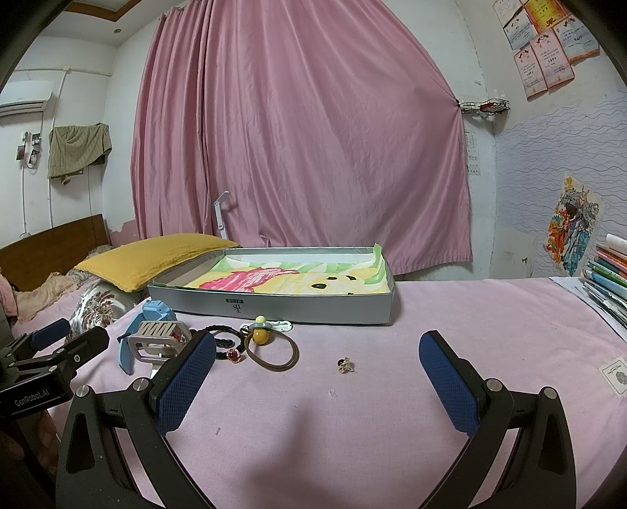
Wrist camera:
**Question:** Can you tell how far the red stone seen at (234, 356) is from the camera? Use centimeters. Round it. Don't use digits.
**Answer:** twenty-one centimetres

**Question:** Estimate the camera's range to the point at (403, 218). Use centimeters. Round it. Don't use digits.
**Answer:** one hundred twenty-six centimetres

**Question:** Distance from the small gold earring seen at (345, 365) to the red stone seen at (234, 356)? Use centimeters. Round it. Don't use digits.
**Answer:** ten centimetres

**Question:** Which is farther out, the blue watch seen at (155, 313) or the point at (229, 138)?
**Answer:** the point at (229, 138)

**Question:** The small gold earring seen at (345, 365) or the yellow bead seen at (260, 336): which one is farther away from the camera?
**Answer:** the yellow bead

